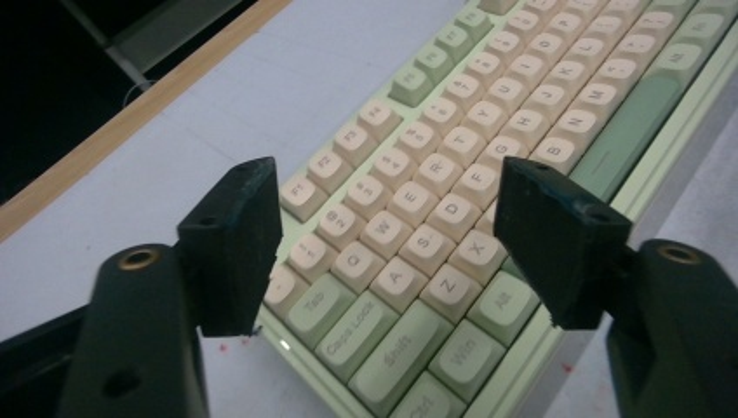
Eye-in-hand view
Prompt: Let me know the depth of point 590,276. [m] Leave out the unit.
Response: 0.081

